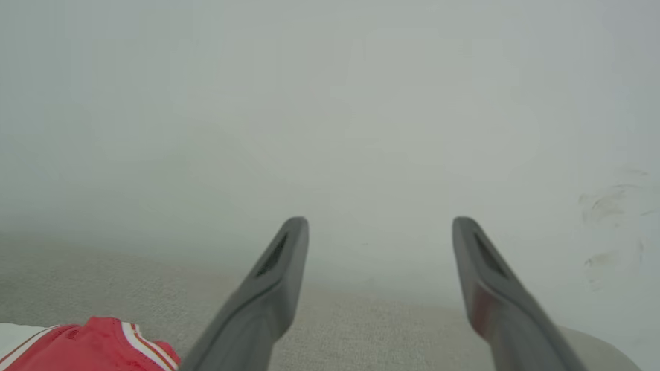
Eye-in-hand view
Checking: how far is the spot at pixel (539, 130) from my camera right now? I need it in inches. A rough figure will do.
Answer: It's about 19 in away.
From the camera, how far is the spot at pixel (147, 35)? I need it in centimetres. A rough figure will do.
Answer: It's roughly 58 cm from the lens.
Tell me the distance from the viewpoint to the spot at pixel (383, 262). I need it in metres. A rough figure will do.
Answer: About 0.59 m.
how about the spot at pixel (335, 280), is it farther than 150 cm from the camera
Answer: nope
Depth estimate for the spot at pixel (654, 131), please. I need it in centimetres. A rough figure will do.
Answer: About 43 cm from the camera.
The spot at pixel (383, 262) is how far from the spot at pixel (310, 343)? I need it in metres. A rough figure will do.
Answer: Somewhere around 0.27 m.
